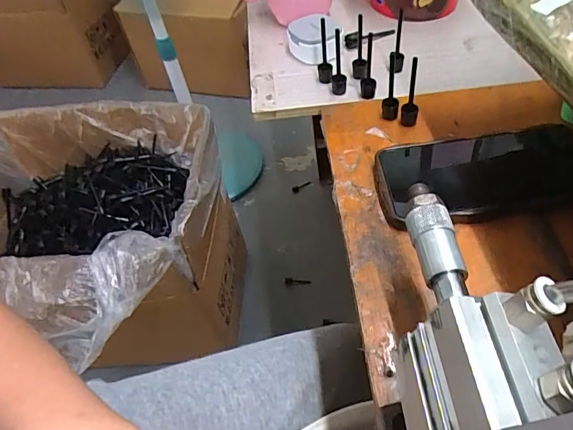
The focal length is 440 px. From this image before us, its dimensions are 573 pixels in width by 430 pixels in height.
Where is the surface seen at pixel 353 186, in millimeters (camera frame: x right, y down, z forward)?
(54, -23, 345)

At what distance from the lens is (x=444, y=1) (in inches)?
18.82

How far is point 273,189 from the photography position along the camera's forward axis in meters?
1.358

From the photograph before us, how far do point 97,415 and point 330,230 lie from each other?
3.277 ft

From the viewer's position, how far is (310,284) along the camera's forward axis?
112.6 centimetres

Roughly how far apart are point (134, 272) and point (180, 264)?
3.33 inches

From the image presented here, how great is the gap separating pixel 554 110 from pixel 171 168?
0.726m

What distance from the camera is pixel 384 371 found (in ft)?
0.833

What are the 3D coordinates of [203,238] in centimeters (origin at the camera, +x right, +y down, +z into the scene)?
(-12.5, 3.5, 71.3)

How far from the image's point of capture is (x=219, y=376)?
0.429 metres

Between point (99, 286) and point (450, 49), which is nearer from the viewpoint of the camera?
point (450, 49)

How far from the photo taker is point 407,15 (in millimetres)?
488

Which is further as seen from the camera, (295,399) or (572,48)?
(295,399)

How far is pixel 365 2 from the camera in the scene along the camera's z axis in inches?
20.76

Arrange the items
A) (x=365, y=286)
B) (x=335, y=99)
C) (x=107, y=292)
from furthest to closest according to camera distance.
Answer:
(x=107, y=292) > (x=335, y=99) > (x=365, y=286)

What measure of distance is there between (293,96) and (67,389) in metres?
0.294

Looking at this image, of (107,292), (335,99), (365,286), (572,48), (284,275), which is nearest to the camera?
(572,48)

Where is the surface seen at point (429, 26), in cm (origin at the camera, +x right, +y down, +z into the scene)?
(16.8, -22.1, 49.8)

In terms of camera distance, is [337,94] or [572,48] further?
[337,94]

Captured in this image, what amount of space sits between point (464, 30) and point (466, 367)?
0.428m

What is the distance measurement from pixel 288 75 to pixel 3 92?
1.787 m

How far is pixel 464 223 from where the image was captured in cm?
30.6

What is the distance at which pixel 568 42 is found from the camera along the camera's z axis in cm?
21.0
